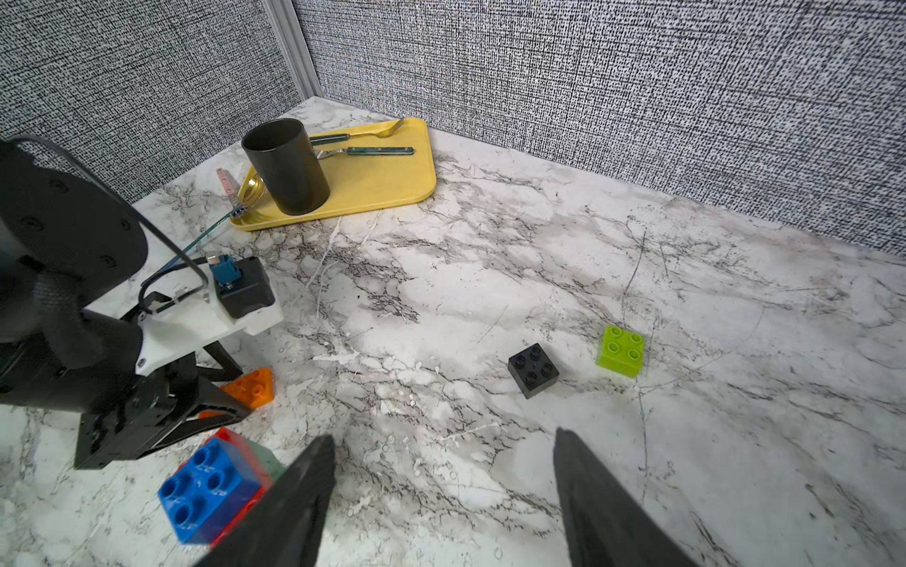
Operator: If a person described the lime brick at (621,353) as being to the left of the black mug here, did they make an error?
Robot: yes
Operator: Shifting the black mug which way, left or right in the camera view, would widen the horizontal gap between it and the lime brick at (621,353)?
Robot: left
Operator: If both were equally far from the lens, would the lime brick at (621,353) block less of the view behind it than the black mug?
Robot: yes
